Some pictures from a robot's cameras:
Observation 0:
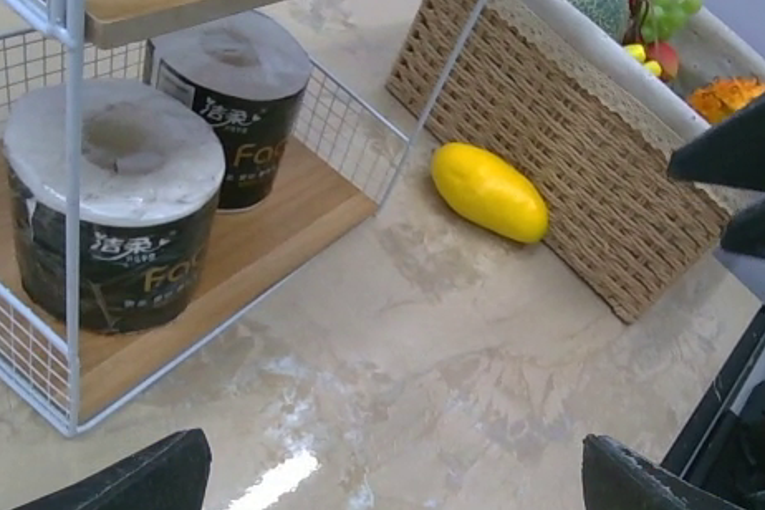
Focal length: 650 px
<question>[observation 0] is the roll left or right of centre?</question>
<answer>left</answer>
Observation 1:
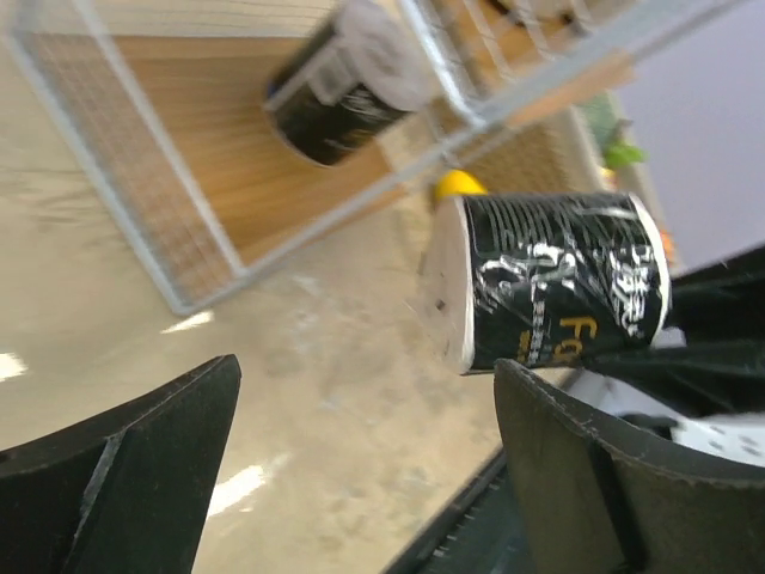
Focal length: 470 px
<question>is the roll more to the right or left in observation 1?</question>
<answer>right</answer>
